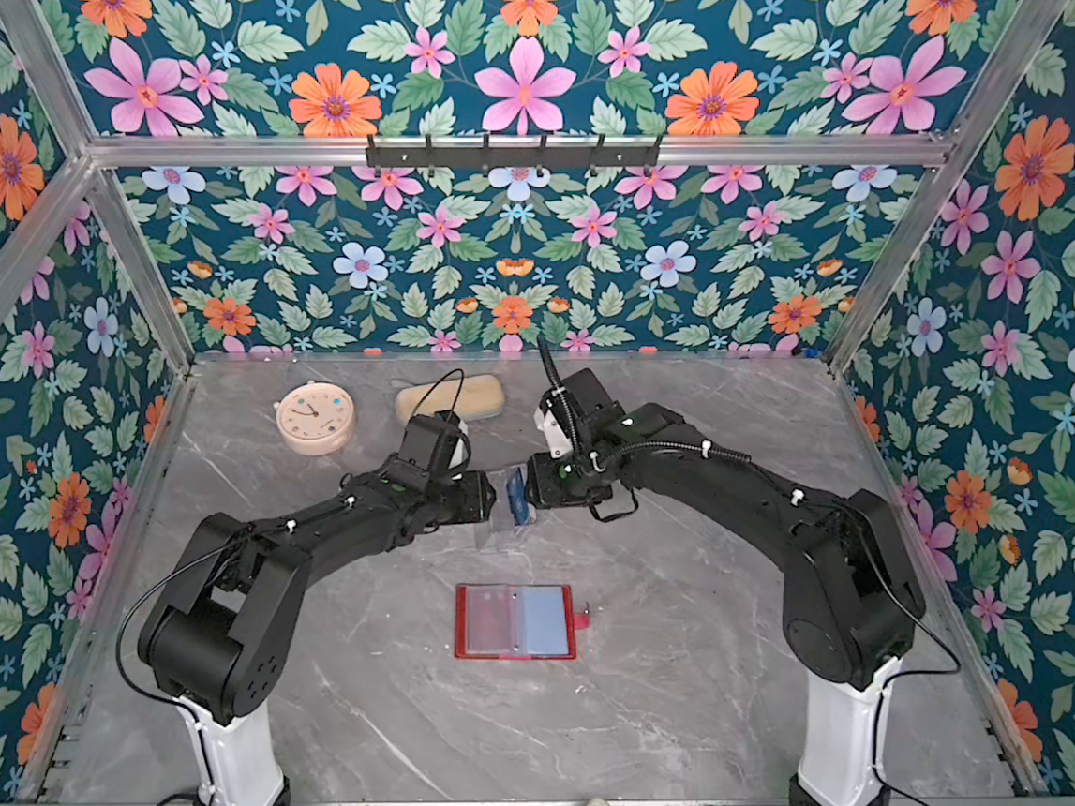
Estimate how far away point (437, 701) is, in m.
0.867
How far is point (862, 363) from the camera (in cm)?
120.6
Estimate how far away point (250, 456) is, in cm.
110.4
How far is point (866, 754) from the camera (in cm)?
60.0
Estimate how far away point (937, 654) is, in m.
0.899
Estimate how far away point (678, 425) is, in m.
0.678
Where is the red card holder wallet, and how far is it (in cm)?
(494, 622), 91.6 cm
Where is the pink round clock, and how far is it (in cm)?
(315, 418), 111.4 cm
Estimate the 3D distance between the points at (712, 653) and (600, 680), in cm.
15.5
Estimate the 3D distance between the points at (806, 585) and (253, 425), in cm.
89.9
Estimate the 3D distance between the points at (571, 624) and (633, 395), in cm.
43.2
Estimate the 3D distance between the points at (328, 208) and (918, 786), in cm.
107.9
